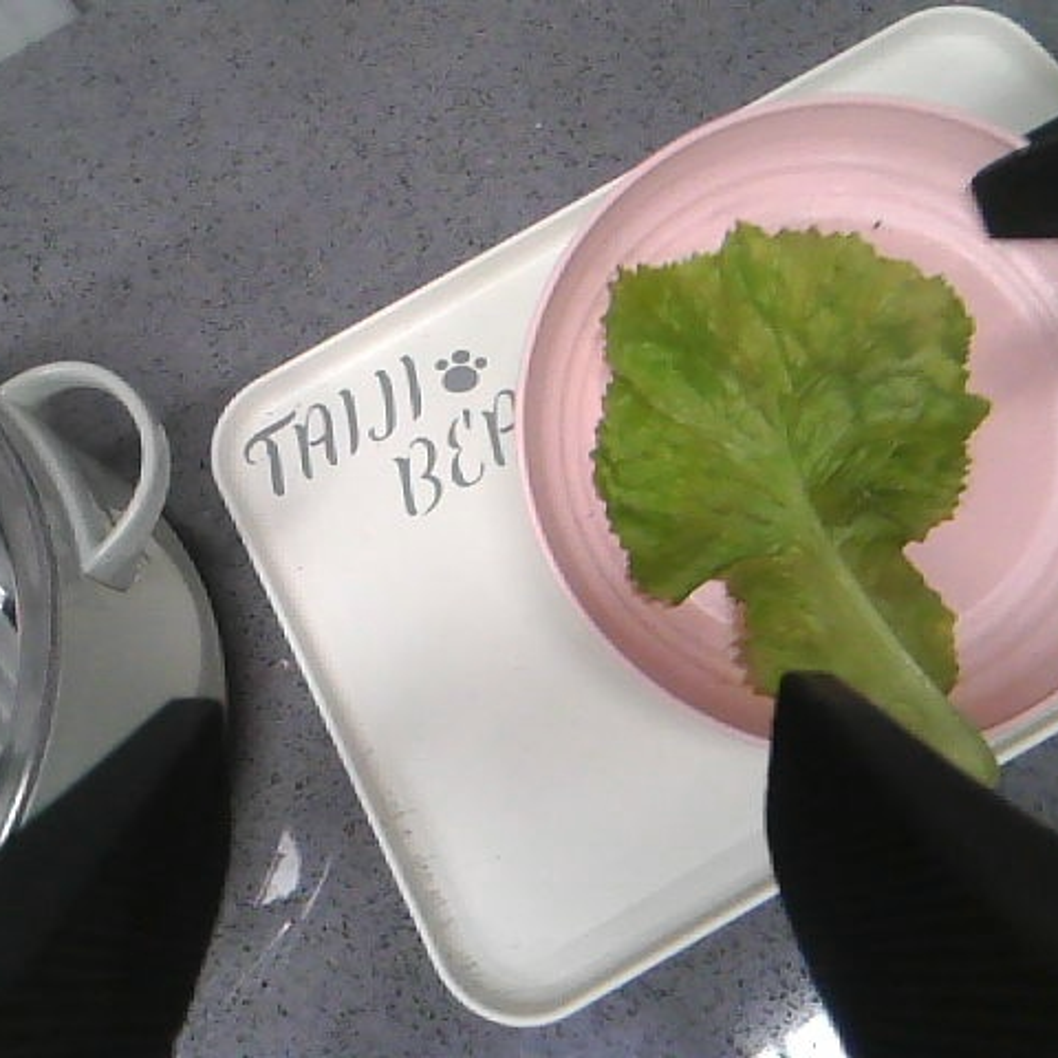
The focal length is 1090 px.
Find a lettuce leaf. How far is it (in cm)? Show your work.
Pixel: (790, 413)
Edges: (607, 509), (958, 501)
Apparent size = sqrt((958 - 607)^2 + (509 - 501)^2) = 351 px
Physical size ≈ 10.8 cm
Distance from the camera = focal length * physical size / apparent size = 1090 * 10.8 / 351 = 33.5 cm
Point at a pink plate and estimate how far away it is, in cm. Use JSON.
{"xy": [1050, 563], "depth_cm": 35.4}
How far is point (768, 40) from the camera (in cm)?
48.4
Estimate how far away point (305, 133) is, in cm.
51.6
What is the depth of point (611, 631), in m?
0.341
